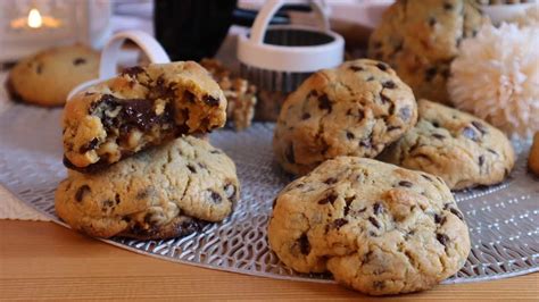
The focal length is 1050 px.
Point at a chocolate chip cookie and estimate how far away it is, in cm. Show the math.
Location: (371, 227)
Endpoints: (273, 211), (469, 241)
Apparent size = sqrt((469 - 273)**2 + (241 - 211)**2) = 198 px
Physical size ~ 9.1 cm
Depth = focal length * physical size / apparent size = 1050 * 9.1 / 198 = 48.3 cm
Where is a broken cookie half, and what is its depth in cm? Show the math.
Location: (139, 112)
Endpoints: (64, 140), (217, 85)
Apparent size = sqrt((217 - 64)**2 + (140 - 85)**2) = 163 px
Physical size ~ 7.7 cm
Depth = focal length * physical size / apparent size = 1050 * 7.7 / 163 = 49.6 cm
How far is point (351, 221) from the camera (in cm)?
47.8
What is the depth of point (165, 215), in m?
0.510
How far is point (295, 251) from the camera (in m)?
0.487
